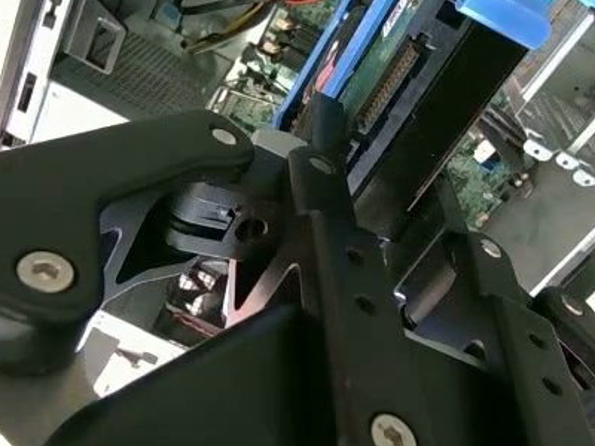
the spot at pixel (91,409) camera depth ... 6 cm
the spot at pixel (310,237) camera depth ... 9 cm
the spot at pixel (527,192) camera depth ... 47 cm
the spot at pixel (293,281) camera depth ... 9 cm
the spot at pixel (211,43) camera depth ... 44 cm
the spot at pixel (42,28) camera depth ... 31 cm
